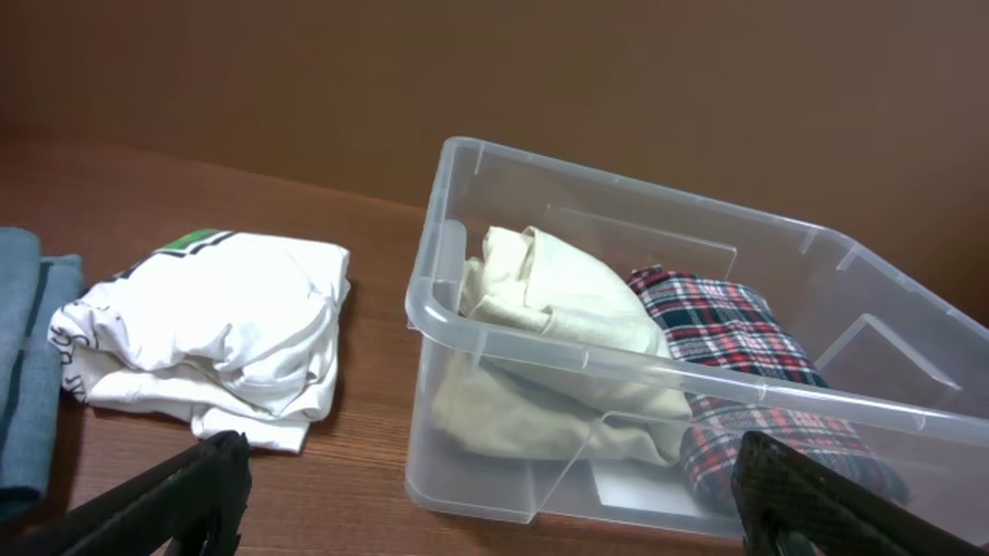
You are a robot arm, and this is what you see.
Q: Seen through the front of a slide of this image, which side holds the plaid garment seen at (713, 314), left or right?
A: Right
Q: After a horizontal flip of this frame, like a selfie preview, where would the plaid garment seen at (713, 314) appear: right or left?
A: Left
